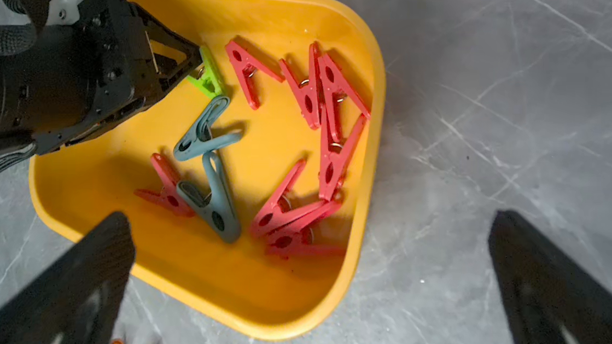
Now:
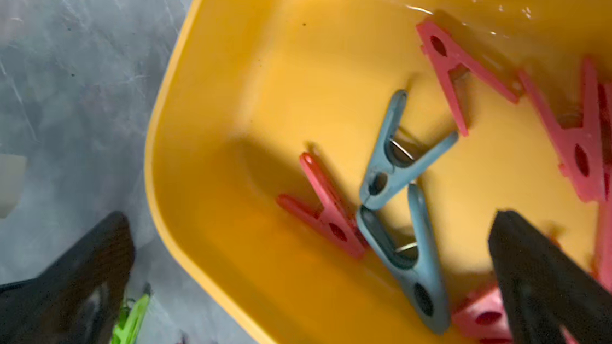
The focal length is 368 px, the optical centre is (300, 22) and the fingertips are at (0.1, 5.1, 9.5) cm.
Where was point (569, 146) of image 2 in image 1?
[302, 97]
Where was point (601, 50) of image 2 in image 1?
[319, 39]
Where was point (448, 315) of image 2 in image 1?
[239, 227]
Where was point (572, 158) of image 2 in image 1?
[304, 104]
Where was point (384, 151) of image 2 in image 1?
[196, 133]
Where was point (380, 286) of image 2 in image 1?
[202, 226]
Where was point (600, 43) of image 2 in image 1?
[318, 35]
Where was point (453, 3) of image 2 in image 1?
[245, 28]
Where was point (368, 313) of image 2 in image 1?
[200, 244]
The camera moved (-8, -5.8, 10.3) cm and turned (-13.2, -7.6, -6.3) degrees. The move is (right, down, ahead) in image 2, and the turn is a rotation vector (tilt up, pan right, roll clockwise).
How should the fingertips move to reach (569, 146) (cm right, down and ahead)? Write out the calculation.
In image 1: (302, 97)
Lens distortion: small
Without the rotation = (302, 97) rotated by (13.2, 7.6, 6.3) degrees = (347, 14)
Disparity in x = 347 - 569 = -222 px
Pixels from centre = 347 - 300 = 47 px
Depth = (focal length · move right - pixels from centre · move ahead) / disparity = (368 · (-8) - 47 · 10.3) / (-222) = (-2944 - 484.1) / (-222) = -3428.1 / (-222) = 15.4 cm
Right of the camera ≈ 11.2 cm
Down from the camera ≈ 4.9 cm
Offset = (right, down, depth) - fingertips = (11.2, 4.9, 15.4) - (0.1, 5.1, 9.5) = (11.1, -0.2, 5.9) cm
Is that point where the fingertips would close? no
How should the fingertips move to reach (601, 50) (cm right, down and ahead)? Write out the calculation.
In image 1: (319, 39)
Lens distortion: small
Without the rotation = (319, 39) rotated by (13.2, 7.6, 6.3) degrees = (372, -42)
Disparity in x = 372 - 601 = -229 px
Pixels from centre = 372 - 300 = 72 px
Depth = (focal length · move right - pixels from centre · move ahead) / disparity = (368 · (-8) - 72 · 10.3) / (-229) = (-2944 - 741.6) / (-229) = -3685.6 / (-229) = 16.1 cm
Right of the camera = (x - centre x) · depth / focal length = (601 - 300) · 16.1 / 368 = 13.2 cm
Down from the camera = (y - centre y) · depth / focal length = (50 - 22) · 16.1 / 368 = 1.2 cm
Offset = (right, down, depth) - fingertips = (13.2, 1.2, 16.1) - (0.1, 5.1, 9.5) = (13.1, -3.9, 6.6) cm
Is that point where the fingertips would close? no
